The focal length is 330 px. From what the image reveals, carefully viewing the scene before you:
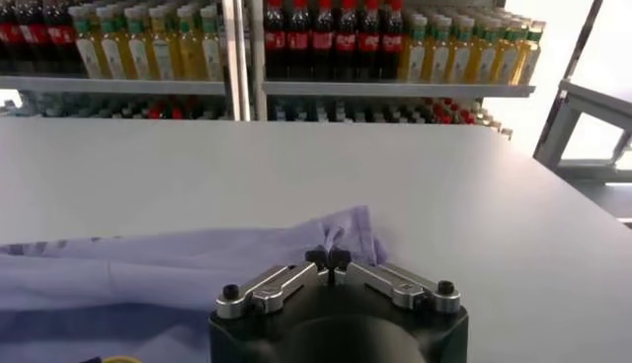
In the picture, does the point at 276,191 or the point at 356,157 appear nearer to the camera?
the point at 276,191

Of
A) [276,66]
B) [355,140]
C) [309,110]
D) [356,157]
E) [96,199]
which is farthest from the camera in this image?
[309,110]

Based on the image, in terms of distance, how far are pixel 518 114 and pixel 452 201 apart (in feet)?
4.606

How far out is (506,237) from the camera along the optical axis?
11.96 inches

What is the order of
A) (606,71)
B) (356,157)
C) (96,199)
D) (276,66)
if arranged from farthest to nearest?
(606,71), (276,66), (356,157), (96,199)

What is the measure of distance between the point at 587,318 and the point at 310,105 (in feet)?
3.685

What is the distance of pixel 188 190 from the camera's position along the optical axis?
1.162 ft

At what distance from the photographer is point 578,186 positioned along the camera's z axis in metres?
1.939

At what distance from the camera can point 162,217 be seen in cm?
31.2

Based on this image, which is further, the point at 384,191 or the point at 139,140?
the point at 139,140

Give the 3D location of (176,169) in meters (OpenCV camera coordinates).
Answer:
(-0.173, -0.020, 0.394)

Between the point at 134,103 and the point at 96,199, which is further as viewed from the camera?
the point at 134,103

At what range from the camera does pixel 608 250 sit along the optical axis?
0.292 meters

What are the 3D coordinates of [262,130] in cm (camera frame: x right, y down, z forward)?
(-8.8, -8.3, 49.9)

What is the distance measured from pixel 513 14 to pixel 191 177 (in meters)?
1.220

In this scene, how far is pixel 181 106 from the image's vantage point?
3.802ft

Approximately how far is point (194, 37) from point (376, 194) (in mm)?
864

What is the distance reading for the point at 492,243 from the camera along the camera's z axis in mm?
296

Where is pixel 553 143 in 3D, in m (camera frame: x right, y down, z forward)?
(0.697, -0.125, 0.968)

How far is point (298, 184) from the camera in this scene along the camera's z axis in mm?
372

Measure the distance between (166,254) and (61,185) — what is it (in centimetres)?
18.9

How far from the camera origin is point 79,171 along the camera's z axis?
0.383 meters

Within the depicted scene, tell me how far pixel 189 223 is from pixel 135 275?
8.4cm
